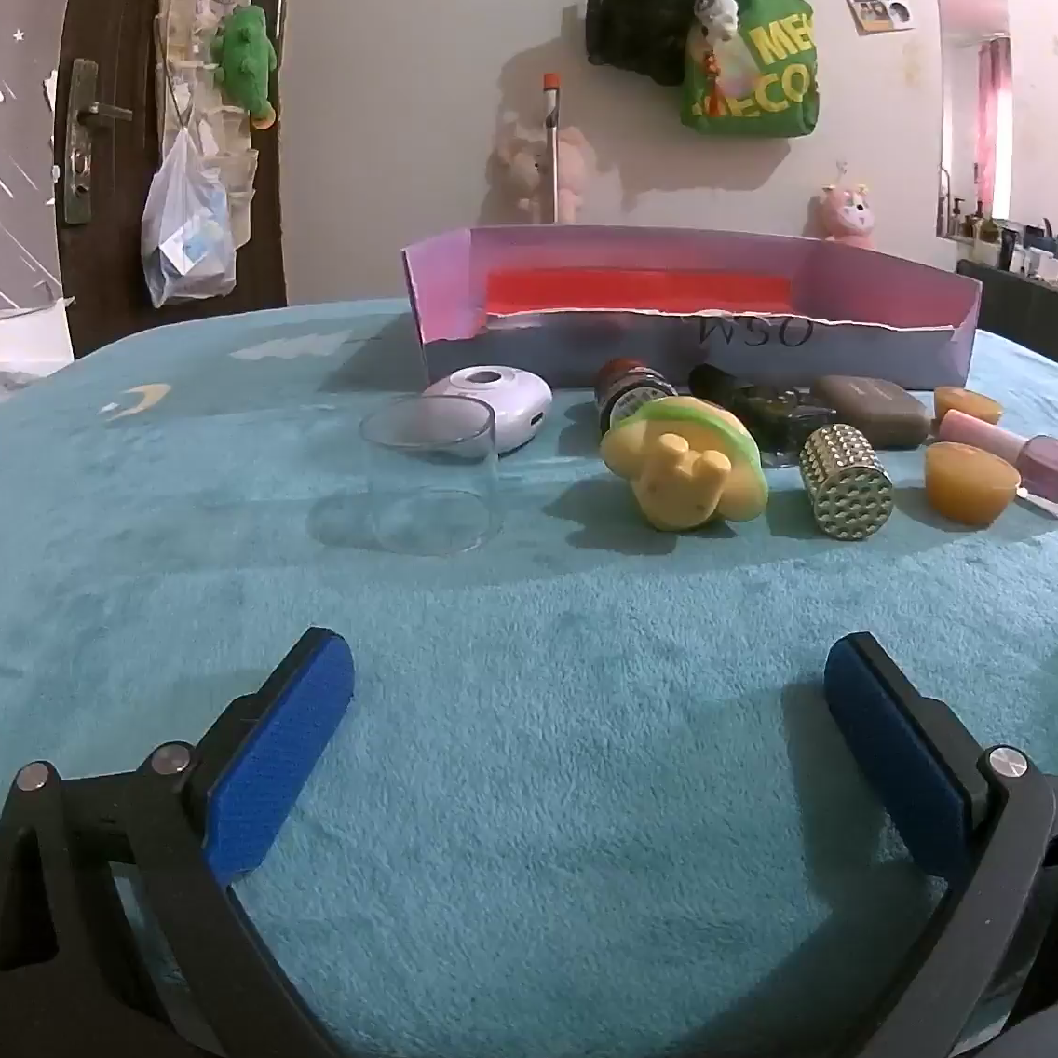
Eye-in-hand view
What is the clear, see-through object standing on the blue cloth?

An empty drinking glass or clear cup.

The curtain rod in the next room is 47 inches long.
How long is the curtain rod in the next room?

47 inches.

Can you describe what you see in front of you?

A soft blue cloth covers a surface with assorted small items on it, including a clear cup, a yellow and green toy, a studded gold cylinder and small orange cups. An open purple cardboard box sits behind them. In the background are a dark door, some plush toys and a green bag hanging on a pale wall.

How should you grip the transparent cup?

Gently, by its sides, keeping it upright.

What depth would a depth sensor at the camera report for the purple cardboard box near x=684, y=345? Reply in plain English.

Approximately 24.8 centimeters.

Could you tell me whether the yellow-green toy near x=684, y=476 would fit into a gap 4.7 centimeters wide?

yep

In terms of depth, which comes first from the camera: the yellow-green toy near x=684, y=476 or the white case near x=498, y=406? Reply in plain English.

That's the yellow-green toy.

